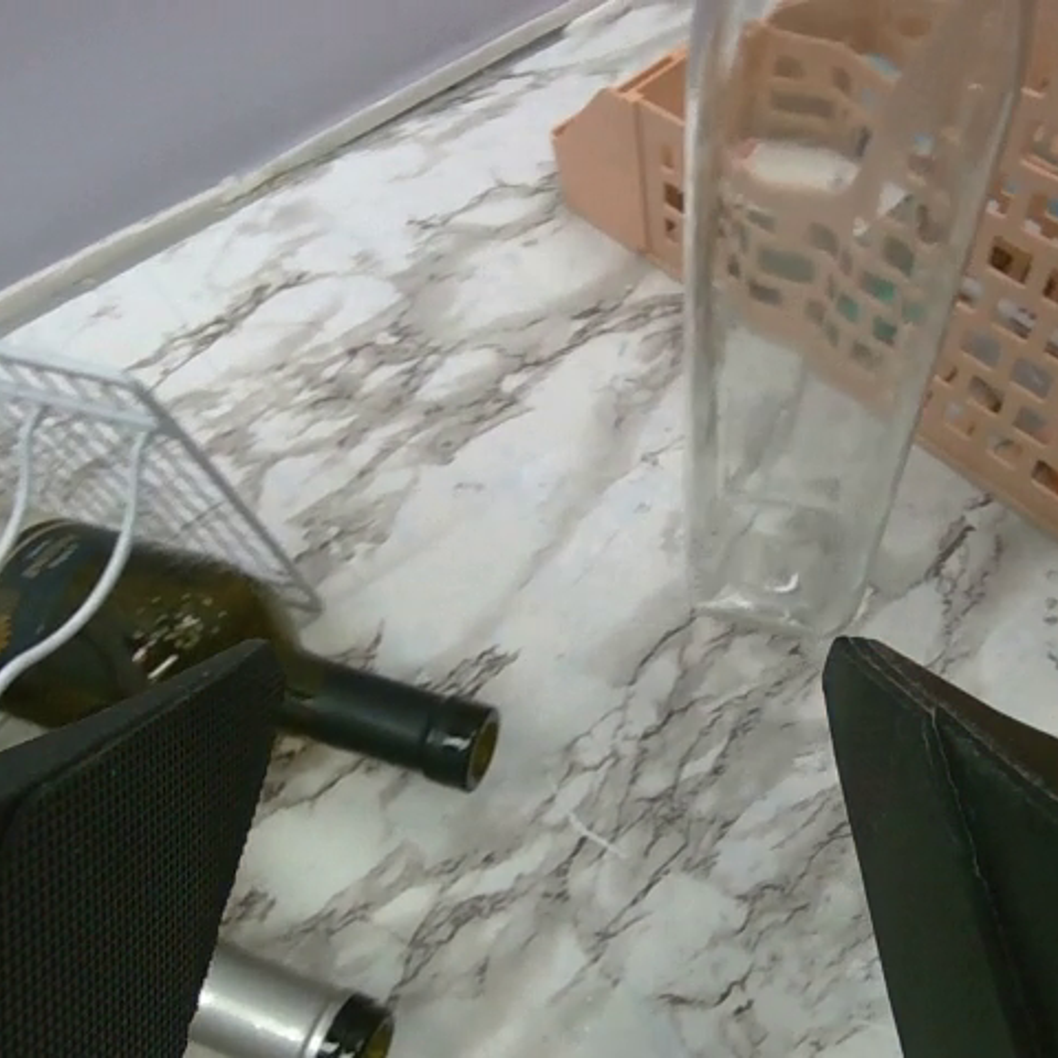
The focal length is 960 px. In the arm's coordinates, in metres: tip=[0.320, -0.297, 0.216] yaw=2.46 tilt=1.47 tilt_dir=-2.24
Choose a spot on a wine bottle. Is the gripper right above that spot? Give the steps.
Wine bottle: pixel (188, 607)
Going straight down, the gripper lands at: (635, 935)
Error right in the picture ≈ -0.141 m
Error up in the picture ≈ 0.091 m
Picture right, in the arm's axes = (cos(yaw), sin(yaw)) = (cos(2.46), sin(2.46)) = (-0.777, 0.630)
Picture up, in the arm's axes = (-sin(yaw), cos(yaw)) = (-0.630, -0.777)
Move = error right × picture right + error up × picture up = -0.141 × (-0.777, 0.630) + 0.091 × (-0.630, -0.777) = (0.052, -0.160) m
New position = tip + move = (0.320, -0.297) + (0.052, -0.160) = (0.372, -0.457) m
Distance to move = √(0.052² + (-0.160)²) = 0.168 m
Lined up (within 0.02 m)? 0.168 ≥ 0.02, so no
